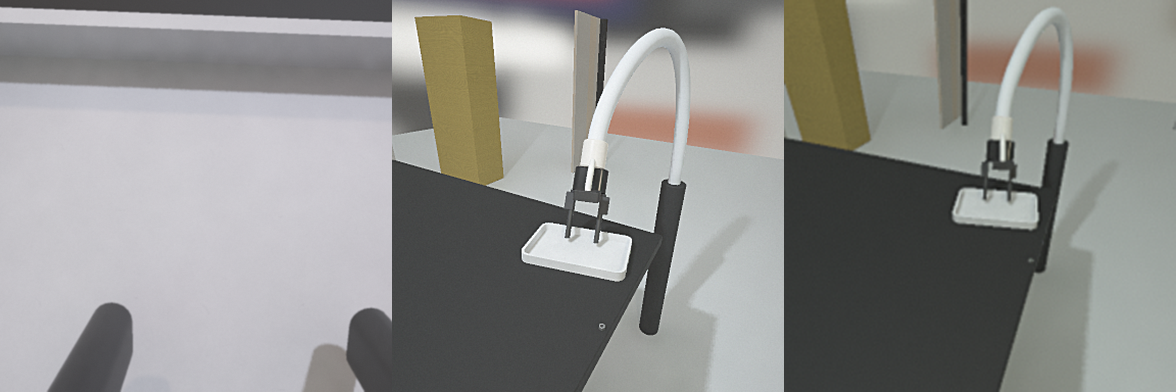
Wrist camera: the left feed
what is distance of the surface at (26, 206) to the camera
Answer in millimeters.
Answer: Looks like 127 millimeters.
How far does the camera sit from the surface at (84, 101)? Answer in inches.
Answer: 5.4 inches or so.
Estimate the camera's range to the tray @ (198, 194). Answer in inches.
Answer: The camera is 5.0 inches from the tray @ (198, 194).
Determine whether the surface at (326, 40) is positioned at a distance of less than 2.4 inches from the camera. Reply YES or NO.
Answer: NO
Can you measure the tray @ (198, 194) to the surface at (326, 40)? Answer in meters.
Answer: 0.068 meters or so.
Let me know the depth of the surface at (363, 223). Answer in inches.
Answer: Roughly 4.9 inches from the viewpoint.
